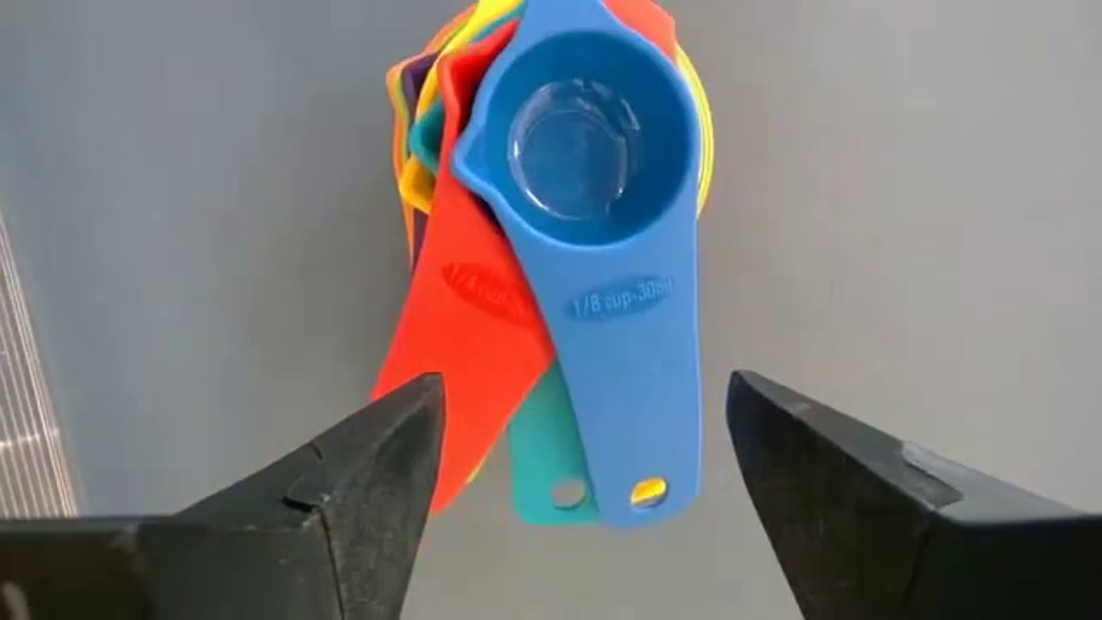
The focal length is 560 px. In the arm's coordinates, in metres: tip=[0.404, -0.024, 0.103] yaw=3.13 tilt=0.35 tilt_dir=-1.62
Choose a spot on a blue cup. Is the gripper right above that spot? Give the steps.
Blue cup: pixel (577, 147)
Spot straight below the gripper: (586, 380)
Offset right in the picture ≈ -0.003 m
Offset up in the picture ≈ 0.061 m
Picture right, in the arm's axes = (cos(yaw), sin(yaw)) = (cos(3.13), sin(3.13)) = (-1.000, 0.012)
Picture up, in the arm's axes = (-sin(yaw), cos(yaw)) = (-0.012, -1.000)
Move = offset right × picture right + offset up × picture up = -0.003 × (-1.000, 0.012) + 0.061 × (-0.012, -1.000) = (0.002, -0.061) m
Target = tip + move = (0.404, -0.024) + (0.002, -0.061) = (0.406, -0.085) m
Length of the move = √(0.002² + (-0.061)²) = 0.061 m
Lined up (within 0.02 m)? 0.061 ≥ 0.02, so no
